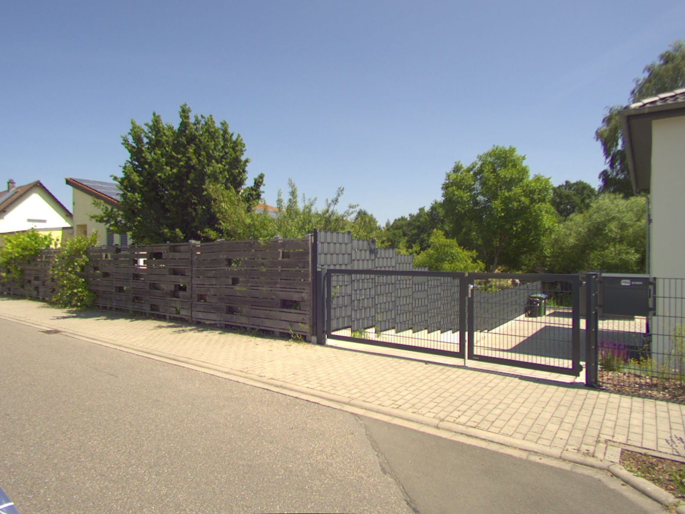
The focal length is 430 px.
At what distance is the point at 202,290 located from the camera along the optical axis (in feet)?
30.4

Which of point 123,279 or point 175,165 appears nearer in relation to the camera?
point 175,165

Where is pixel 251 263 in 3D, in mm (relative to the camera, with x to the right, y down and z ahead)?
(-1841, 125, 8455)

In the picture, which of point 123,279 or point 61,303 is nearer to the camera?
point 123,279

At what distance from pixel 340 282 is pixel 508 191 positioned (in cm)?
2797

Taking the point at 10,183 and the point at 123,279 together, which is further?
the point at 10,183

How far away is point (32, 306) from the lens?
13.4 metres

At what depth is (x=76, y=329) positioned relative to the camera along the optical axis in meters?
9.21

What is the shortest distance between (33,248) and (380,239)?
13.4m

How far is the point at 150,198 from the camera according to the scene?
10.5 metres

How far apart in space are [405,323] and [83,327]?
7555 mm

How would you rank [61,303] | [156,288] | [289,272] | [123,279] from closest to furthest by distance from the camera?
[289,272]
[156,288]
[123,279]
[61,303]

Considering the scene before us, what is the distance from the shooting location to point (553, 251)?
3315 cm

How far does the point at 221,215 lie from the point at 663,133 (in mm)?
9182

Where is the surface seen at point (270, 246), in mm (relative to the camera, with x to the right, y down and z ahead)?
(-1390, -208, 8136)

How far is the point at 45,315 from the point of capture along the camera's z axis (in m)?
11.3

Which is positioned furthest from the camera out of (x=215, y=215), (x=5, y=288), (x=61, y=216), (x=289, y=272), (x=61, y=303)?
(x=61, y=216)

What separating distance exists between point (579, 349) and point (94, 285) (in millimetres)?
15920

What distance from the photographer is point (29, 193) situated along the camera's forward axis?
36.5 metres

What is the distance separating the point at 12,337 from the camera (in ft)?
26.5

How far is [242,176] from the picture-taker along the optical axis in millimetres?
10538

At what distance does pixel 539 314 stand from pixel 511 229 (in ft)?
36.5

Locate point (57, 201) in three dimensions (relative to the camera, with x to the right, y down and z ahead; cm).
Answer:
(-2674, -511, 3811)
